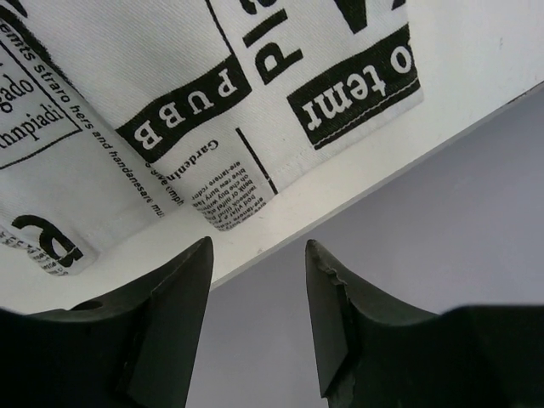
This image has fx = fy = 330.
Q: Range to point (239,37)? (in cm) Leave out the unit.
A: 12.2
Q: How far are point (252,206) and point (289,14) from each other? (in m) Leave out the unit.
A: 0.086
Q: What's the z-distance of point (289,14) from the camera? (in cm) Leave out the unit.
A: 12.7
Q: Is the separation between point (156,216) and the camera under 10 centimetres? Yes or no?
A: no
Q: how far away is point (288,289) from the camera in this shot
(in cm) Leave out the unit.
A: 24.6
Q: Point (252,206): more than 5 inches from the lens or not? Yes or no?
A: yes
